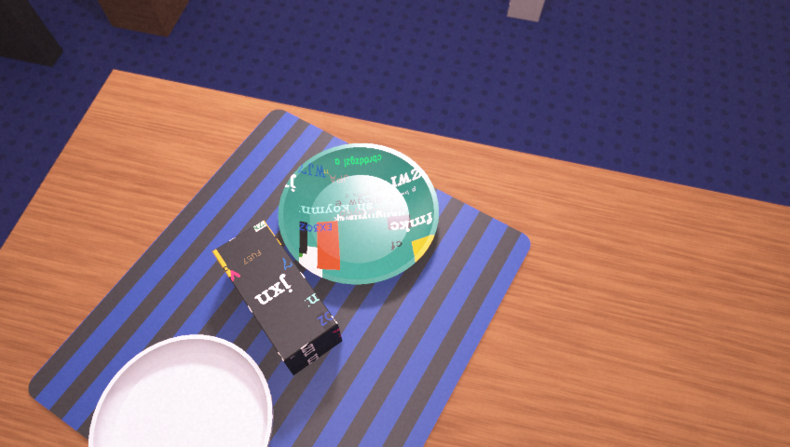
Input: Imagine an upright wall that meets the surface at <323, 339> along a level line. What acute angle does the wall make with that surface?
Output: Around 1°.
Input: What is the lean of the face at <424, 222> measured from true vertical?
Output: Around 54°.
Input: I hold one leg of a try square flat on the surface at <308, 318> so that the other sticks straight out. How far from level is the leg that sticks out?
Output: Around 90°.
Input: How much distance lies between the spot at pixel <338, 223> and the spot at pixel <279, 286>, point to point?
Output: Around 109 mm.
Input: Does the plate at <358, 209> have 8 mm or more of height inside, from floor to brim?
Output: Yep.
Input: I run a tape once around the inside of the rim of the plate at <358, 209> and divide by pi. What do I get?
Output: Around 147 mm.
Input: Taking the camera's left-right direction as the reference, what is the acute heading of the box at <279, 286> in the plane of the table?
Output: Around 53°.
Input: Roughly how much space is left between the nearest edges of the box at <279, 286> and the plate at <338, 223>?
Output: Around 6 mm.
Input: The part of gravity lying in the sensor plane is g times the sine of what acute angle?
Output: Around 27°.
